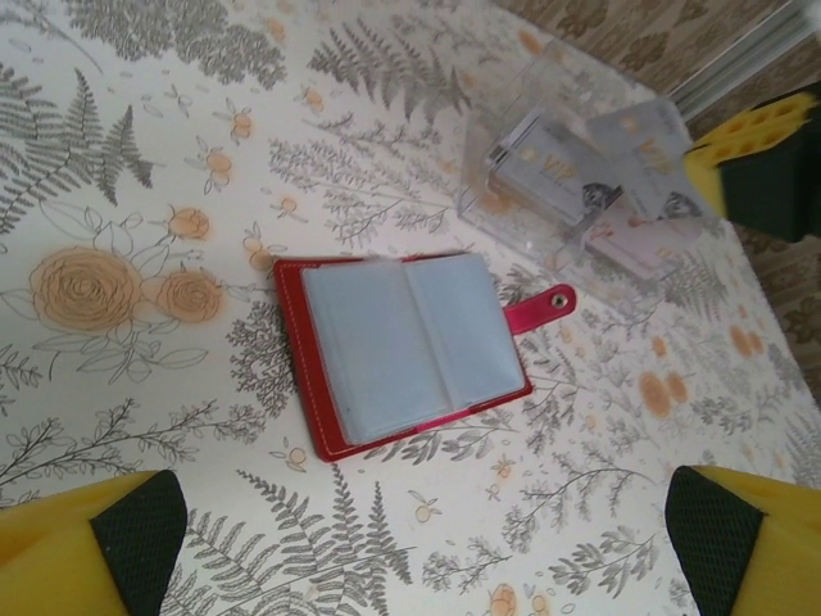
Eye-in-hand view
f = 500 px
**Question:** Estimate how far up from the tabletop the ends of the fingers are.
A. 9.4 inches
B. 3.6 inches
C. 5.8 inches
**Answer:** C

